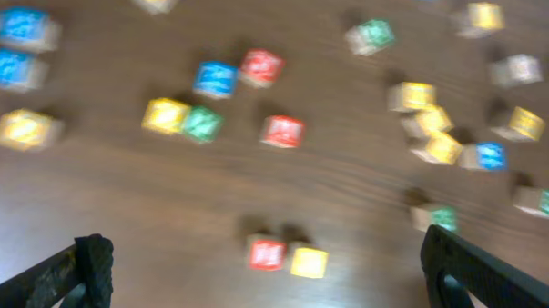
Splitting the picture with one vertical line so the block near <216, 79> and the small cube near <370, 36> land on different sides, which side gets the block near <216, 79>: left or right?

left

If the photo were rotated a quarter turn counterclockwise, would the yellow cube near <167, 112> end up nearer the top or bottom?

bottom

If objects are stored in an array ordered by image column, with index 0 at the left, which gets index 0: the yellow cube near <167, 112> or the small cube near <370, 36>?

the yellow cube

